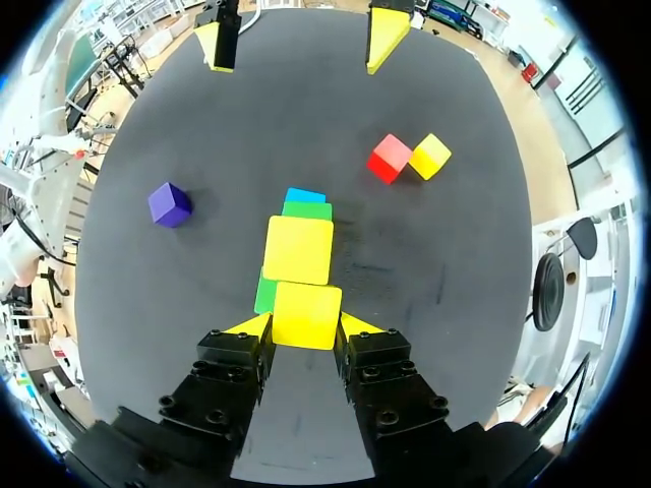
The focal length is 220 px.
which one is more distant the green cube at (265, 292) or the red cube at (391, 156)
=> The red cube.
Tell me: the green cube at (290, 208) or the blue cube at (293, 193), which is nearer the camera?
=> The green cube.
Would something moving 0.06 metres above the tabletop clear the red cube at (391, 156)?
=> Yes.
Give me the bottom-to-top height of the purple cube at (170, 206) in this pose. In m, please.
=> 0.030 metres.
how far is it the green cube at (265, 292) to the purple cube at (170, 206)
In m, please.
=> 0.123 metres.
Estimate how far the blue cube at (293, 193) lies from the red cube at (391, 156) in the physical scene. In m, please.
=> 0.093 metres.
